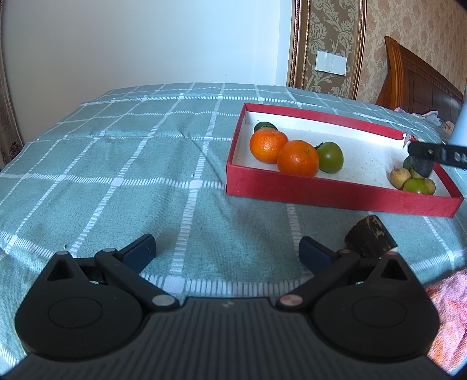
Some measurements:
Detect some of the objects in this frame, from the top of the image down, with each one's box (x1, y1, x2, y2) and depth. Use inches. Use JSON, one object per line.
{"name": "white wall switch", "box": [315, 51, 347, 76], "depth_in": 29.0}
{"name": "red box", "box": [226, 103, 463, 217], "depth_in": 11.3}
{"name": "green lime", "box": [254, 122, 277, 133], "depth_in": 10.5}
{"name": "orange fruit", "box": [250, 128, 288, 163], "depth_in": 8.7}
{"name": "orange fruit", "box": [277, 140, 319, 177], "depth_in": 7.6}
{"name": "green tomato", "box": [316, 141, 344, 173], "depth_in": 8.5}
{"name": "green lime", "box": [403, 156, 411, 171], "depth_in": 9.1}
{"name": "small brown fruit", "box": [389, 167, 411, 190], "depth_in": 8.0}
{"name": "black cylindrical object", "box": [344, 215, 398, 258], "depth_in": 5.1}

